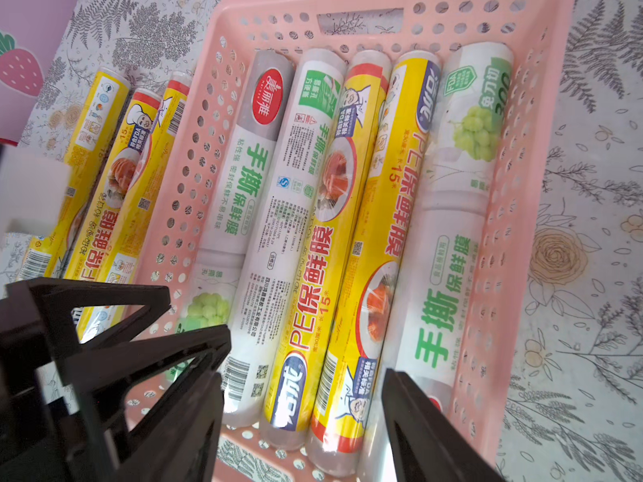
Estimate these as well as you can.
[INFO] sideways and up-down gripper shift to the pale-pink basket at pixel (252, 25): 0.045 m to the left; 0.138 m up
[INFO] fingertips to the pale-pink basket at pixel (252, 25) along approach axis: 0.235 m
